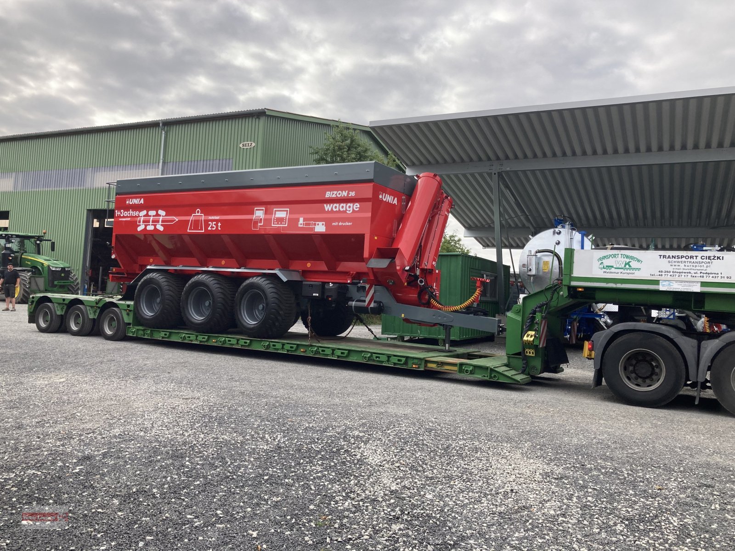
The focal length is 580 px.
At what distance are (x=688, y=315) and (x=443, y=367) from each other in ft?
11.2

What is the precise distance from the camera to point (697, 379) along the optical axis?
7.14 m

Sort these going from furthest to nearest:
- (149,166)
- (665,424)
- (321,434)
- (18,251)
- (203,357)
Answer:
(149,166), (18,251), (203,357), (665,424), (321,434)

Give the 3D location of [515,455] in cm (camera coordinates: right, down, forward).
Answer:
(118, 144, 467)

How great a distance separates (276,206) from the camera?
10227mm

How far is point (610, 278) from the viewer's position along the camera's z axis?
7.71 m

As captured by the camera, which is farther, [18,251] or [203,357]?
[18,251]

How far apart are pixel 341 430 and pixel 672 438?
10.5 ft

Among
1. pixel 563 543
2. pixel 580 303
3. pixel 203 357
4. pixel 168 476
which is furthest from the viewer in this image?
pixel 203 357

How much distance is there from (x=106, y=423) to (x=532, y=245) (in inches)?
429

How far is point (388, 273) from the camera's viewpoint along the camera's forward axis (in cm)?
959

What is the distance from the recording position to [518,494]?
385 cm

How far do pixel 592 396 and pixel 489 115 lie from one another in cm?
707

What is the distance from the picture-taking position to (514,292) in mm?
15016

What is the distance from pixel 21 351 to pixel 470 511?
8.69 meters

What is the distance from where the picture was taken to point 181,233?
11.2 meters

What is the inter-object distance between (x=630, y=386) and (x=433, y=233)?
4111mm

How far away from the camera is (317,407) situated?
6113 millimetres

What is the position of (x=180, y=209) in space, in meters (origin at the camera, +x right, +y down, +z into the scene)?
(-3.62, -1.29, 11.31)

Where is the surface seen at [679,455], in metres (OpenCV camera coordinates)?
(2.65, 1.53, 4.96)

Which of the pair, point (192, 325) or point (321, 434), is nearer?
point (321, 434)

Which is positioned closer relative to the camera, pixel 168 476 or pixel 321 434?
pixel 168 476

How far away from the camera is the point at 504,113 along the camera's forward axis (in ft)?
41.9
